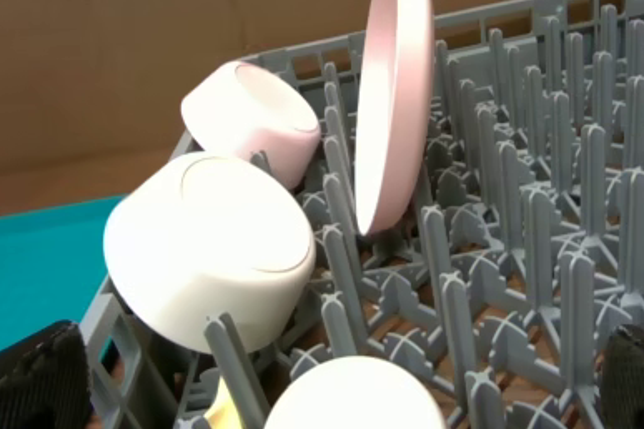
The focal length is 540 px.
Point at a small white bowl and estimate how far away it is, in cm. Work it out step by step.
Position in the image: (208, 240)
Edge pixels: (143, 185), (283, 325)
Size in pixels = √((283 - 143)² + (325 - 185)²) = 198 px
Actual size ≈ 10.6 cm
Depth = focal length · actual size / size in pixels = 540 · 10.6 / 198 = 28.9 cm
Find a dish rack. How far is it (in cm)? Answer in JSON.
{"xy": [568, 147], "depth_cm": 39.6}
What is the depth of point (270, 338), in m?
0.29
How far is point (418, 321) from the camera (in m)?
0.32
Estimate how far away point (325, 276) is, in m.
0.38
